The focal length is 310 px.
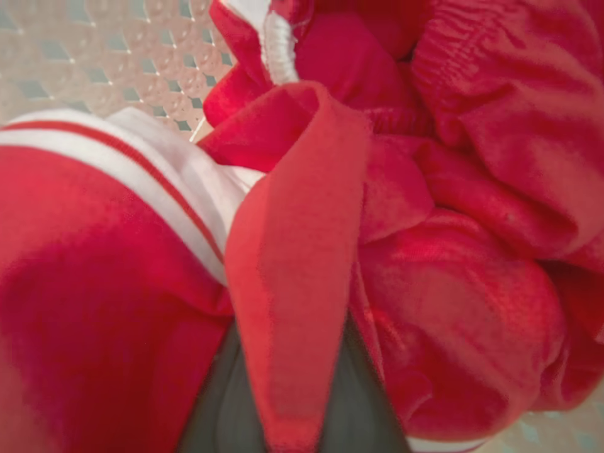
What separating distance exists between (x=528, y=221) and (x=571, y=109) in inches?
1.32

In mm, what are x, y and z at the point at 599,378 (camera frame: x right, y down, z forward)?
(112, 57, 117)

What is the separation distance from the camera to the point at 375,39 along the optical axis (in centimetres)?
11.2

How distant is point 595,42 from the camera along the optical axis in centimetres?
8.9

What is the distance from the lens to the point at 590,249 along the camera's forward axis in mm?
95

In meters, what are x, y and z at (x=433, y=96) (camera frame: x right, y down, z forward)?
(0.044, -0.044, 0.104)

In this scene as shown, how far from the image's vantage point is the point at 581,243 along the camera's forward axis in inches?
3.60

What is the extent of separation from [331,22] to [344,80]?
0.020m

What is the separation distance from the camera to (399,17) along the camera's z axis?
10.5 cm

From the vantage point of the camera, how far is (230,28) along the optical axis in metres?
0.108

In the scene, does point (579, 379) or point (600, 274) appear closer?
point (600, 274)

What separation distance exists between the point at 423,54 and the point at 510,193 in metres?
0.054

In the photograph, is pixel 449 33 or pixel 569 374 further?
pixel 569 374

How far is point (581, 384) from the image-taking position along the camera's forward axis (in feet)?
0.390

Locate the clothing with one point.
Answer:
[296, 251]

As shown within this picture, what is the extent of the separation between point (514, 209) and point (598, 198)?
2.2cm

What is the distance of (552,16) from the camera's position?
3.44 inches

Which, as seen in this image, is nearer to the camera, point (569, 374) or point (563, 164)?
point (563, 164)
